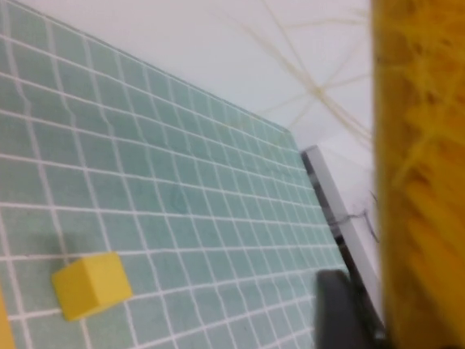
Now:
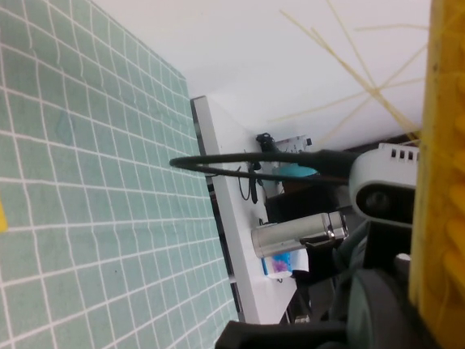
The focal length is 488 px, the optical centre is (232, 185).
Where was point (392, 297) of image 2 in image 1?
on the gripper
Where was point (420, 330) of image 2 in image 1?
on the gripper
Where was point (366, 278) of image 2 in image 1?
on the gripper
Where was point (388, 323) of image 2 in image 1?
on the gripper
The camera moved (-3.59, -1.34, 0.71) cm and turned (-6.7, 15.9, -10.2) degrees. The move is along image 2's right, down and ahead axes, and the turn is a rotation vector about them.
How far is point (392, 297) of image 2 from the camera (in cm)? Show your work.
Same point in image 1: it moves with the camera, so can't triangulate
Depth by eye ≈ 9.5 cm
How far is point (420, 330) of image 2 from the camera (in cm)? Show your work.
Same point in image 1: it moves with the camera, so can't triangulate
Depth by eye ≈ 8.3 cm
